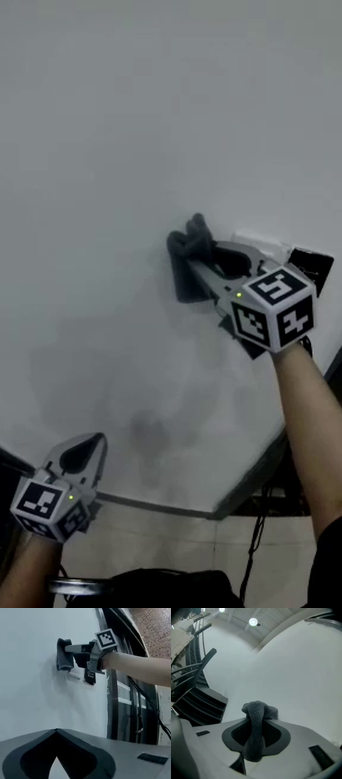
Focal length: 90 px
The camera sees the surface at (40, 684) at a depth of 0.305 m.
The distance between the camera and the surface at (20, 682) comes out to 0.256 m.
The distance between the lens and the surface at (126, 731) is 1.097 m.
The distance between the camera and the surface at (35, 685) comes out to 0.291 m.
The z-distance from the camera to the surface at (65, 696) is 0.373 m.
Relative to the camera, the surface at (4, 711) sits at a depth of 0.213 m.
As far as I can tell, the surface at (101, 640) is 0.276 m from the camera.
